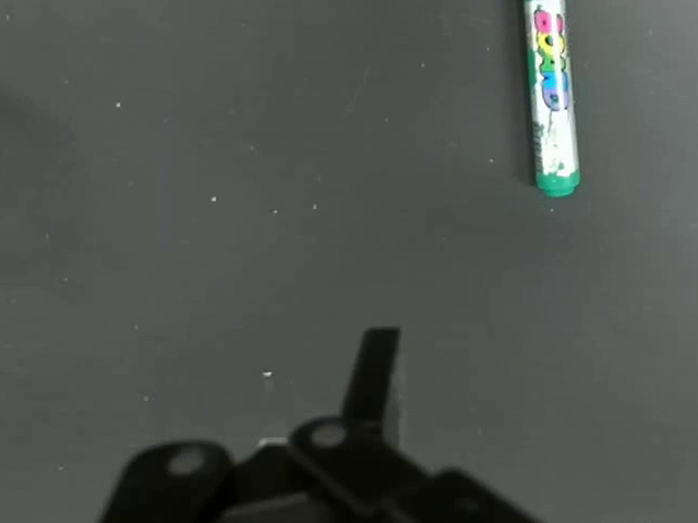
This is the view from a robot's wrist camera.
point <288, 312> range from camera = 15.9 inches
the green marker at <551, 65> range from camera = 12.9 inches
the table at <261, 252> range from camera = 15.4 inches
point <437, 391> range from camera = 16.5 inches
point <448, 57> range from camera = 13.7 inches
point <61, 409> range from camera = 17.1 inches
